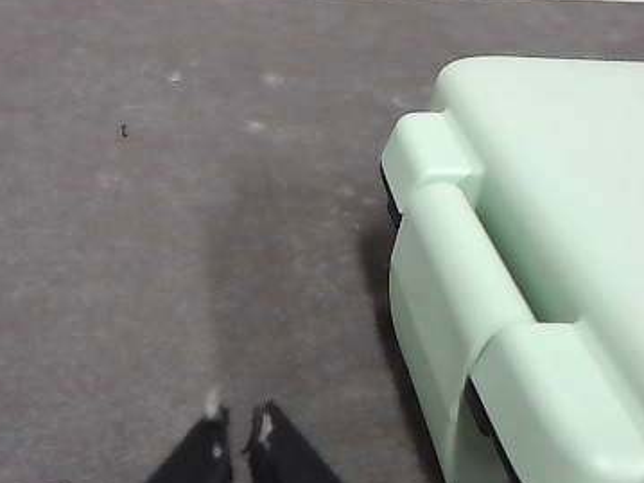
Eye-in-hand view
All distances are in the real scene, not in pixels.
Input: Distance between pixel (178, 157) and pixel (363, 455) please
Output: 21.1 cm
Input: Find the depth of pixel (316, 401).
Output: 28.7 cm
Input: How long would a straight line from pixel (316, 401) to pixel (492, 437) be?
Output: 8.6 cm
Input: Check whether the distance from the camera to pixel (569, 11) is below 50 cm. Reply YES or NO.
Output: NO
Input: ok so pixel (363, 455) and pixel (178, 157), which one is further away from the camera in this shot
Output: pixel (178, 157)
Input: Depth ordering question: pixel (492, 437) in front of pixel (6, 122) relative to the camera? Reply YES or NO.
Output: YES
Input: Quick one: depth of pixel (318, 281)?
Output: 34.7 cm
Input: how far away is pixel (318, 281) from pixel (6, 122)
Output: 21.0 cm
